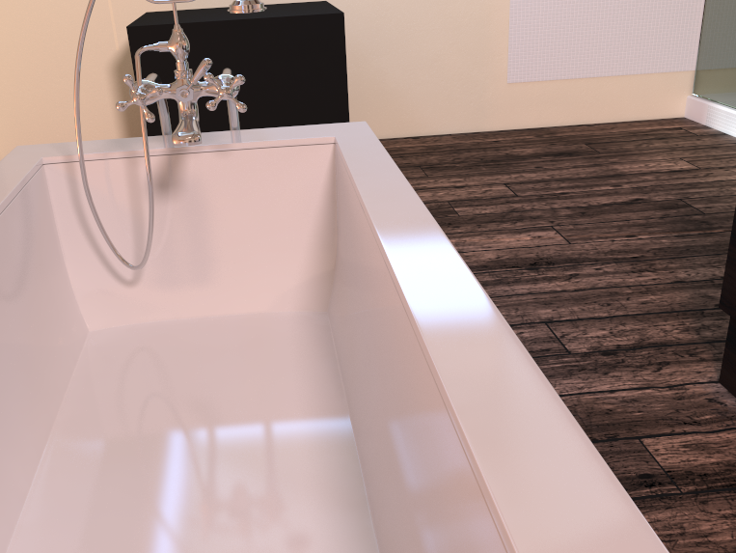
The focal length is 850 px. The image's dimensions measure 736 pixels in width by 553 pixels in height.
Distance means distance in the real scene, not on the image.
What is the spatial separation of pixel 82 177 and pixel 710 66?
4056 mm

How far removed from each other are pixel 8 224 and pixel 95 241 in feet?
1.17

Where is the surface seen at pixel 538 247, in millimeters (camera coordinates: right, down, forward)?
(606, -102, 3087)

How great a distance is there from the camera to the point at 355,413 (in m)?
1.45

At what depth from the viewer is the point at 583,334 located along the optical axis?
2.42m

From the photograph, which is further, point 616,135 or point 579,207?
point 616,135

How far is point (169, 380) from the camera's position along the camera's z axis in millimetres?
1610

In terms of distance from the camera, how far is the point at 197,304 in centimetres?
188

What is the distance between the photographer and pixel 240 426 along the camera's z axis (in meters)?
1.45

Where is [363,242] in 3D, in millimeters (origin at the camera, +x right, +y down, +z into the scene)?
(-9, -56, 1424)

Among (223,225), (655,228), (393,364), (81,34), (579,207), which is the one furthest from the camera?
(579,207)

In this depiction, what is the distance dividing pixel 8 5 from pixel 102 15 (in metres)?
0.47

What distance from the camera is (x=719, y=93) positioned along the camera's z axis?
15.5 ft

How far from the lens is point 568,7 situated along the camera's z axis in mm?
4722

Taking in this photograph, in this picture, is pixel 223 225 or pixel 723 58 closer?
pixel 223 225

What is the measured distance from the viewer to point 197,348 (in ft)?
5.69

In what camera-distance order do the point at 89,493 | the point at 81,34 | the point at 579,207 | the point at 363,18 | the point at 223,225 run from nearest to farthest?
1. the point at 89,493
2. the point at 81,34
3. the point at 223,225
4. the point at 579,207
5. the point at 363,18

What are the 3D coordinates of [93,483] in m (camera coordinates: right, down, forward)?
(-0.43, 0.32, 1.30)

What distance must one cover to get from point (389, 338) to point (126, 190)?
0.90 m

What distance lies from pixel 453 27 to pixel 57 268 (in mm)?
3387

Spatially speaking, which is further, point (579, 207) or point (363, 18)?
point (363, 18)

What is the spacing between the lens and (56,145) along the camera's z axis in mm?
1896

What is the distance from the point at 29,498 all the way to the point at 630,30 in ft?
14.4
